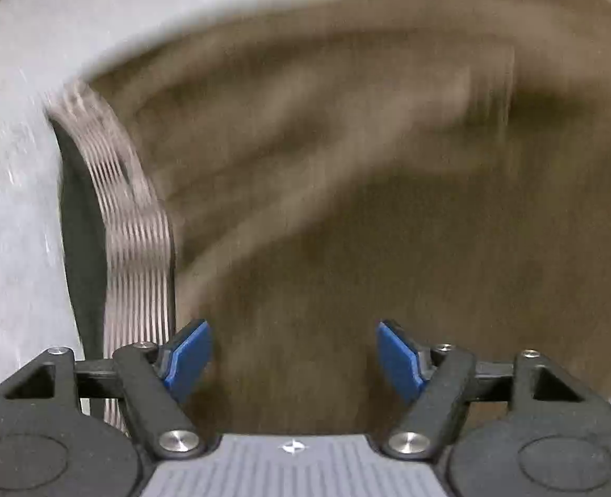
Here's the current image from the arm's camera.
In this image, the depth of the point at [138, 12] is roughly 0.35 m.
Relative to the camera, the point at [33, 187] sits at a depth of 0.25 m.
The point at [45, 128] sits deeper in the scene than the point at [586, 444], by 0.23 m.
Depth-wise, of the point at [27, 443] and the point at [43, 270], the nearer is the point at [27, 443].
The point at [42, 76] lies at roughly 0.31 m from the camera.
